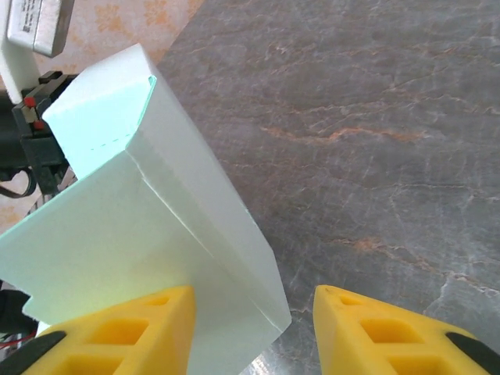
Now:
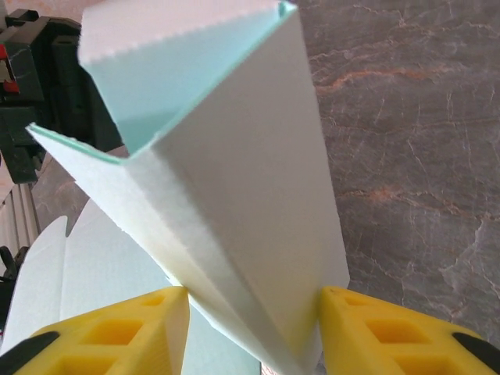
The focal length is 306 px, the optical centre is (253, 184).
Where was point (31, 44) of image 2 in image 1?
moved
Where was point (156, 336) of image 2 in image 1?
on the gripper
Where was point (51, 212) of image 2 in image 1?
hidden
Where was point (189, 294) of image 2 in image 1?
moved
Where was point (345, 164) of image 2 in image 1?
[335, 213]
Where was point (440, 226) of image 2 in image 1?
[412, 280]
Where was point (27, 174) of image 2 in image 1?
moved
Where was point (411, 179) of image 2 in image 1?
[390, 233]
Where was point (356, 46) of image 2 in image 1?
[352, 104]
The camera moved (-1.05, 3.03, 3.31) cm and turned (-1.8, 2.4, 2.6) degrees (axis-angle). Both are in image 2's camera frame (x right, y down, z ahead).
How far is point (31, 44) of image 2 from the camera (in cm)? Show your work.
Match in image 1: it moved, so can't triangulate
Depth ≈ 12.9 cm
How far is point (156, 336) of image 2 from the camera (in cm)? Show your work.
Match in image 1: it moves with the camera, so can't triangulate
Depth ≈ 6.5 cm
